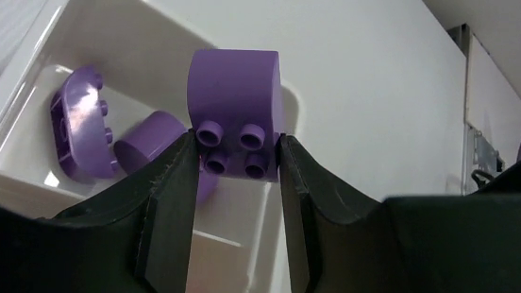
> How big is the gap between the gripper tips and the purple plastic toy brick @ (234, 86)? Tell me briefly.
The purple plastic toy brick @ (234, 86) is 3.1 centimeters away.
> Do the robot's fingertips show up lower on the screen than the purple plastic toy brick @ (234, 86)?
Yes.
